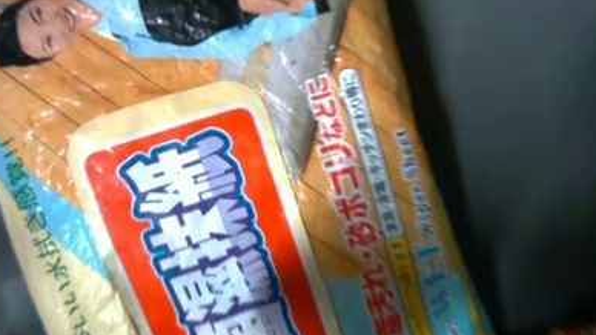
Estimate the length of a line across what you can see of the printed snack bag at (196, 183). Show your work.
Physical size: about 11.1 cm
Edges: (21, 264), (405, 88)
Apparent size = sqrt((405 - 21)^2 + (264 - 88)^2) = 422 px
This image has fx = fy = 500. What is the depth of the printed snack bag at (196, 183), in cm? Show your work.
Depth = focal length * physical size / apparent size = 500 * 11.1 / 422 = 13.2 cm
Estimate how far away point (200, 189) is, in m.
0.124
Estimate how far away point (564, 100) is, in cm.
14.5
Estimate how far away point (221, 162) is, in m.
0.123
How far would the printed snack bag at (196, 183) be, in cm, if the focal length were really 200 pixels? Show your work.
Depth = focal length * physical size / apparent size = 200 * 11.1 / 422 = 5.3 cm
